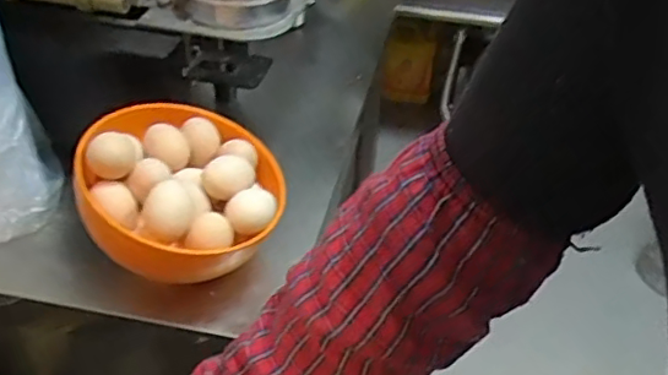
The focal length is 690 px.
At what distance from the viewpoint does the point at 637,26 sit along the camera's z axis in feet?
0.795

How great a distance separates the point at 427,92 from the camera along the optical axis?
100.45 inches

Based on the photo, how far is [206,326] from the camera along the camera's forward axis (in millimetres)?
654

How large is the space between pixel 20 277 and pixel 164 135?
204 mm

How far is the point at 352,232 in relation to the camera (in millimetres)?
370

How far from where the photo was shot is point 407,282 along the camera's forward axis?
1.126ft

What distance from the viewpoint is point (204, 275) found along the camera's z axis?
637mm

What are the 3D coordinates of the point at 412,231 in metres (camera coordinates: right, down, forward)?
(0.038, 0.021, 0.332)

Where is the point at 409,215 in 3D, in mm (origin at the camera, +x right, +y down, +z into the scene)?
(37, 13, 332)

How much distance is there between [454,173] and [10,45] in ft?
1.923

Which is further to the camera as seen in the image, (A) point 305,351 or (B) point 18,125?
(B) point 18,125

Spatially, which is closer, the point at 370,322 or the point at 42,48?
the point at 370,322

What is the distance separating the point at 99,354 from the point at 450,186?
67.5 centimetres

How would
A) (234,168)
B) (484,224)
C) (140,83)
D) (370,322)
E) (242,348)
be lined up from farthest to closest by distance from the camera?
(140,83), (234,168), (242,348), (370,322), (484,224)

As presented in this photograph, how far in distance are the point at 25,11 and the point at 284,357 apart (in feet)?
1.701

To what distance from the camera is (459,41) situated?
2116 mm

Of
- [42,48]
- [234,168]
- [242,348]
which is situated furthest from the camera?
[42,48]

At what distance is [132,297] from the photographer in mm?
684

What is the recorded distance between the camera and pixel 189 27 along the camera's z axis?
75.4 cm

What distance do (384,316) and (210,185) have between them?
0.349 metres

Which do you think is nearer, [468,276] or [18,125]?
[468,276]

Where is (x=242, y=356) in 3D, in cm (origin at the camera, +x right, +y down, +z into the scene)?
(-5.6, 10.4, 41.9)

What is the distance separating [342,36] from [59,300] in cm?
71.5
